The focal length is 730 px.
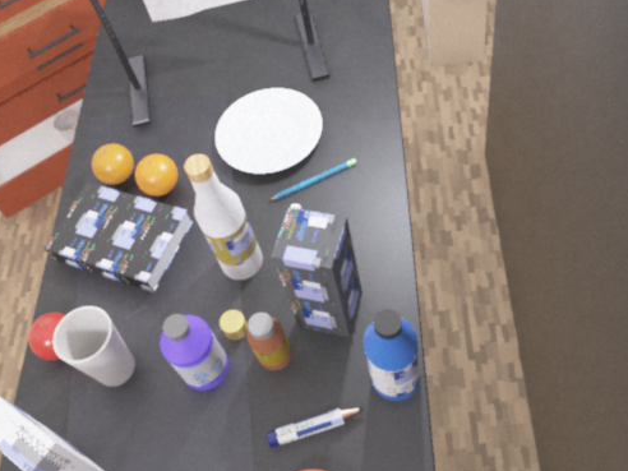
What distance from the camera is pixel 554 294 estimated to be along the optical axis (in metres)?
1.220

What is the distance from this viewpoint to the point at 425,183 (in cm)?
196.8

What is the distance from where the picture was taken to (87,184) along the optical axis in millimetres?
1108

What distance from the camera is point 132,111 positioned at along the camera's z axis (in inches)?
47.37

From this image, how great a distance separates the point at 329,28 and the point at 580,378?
0.695 metres

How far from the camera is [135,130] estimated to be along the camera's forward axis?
3.922 ft

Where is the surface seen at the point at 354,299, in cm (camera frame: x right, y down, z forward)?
(5.1, 8.1, 93.6)

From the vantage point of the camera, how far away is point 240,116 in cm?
116.3

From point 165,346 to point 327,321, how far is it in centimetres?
20.4

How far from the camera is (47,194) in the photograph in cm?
214.5

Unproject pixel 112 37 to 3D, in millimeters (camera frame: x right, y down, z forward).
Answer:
(-318, -313, 1125)

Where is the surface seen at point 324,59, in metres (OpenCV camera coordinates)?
(0.018, -0.294, 1.201)

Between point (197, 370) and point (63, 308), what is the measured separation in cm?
27.1

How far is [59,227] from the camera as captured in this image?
1.072m

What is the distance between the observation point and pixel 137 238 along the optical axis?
41.00 inches

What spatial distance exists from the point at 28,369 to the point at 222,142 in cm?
43.6

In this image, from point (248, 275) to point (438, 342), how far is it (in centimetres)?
83.8

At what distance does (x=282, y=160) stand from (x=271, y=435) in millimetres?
421
